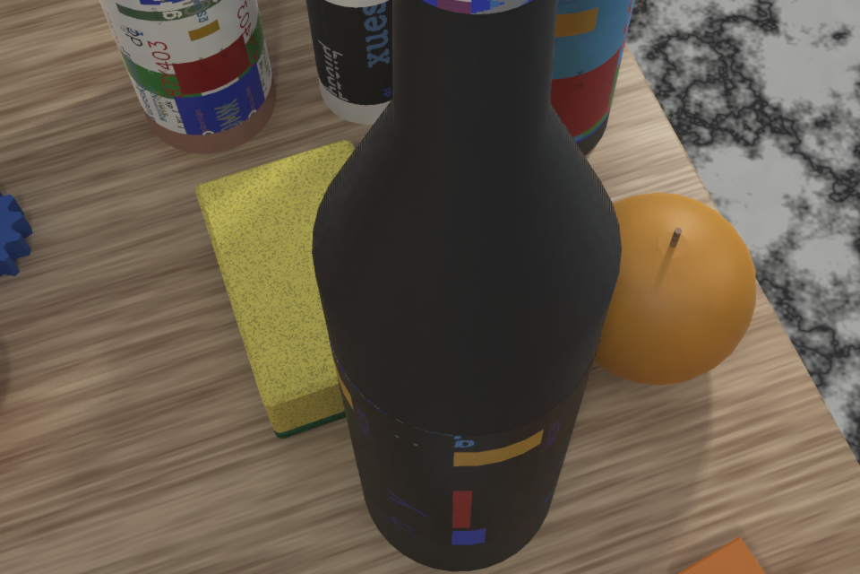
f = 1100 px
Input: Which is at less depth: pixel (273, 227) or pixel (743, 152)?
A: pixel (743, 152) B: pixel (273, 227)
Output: B
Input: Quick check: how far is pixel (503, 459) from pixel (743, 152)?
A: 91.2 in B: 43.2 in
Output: B
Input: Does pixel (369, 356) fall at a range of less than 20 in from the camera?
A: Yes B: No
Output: A
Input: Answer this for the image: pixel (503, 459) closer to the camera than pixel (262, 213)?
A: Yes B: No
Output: A
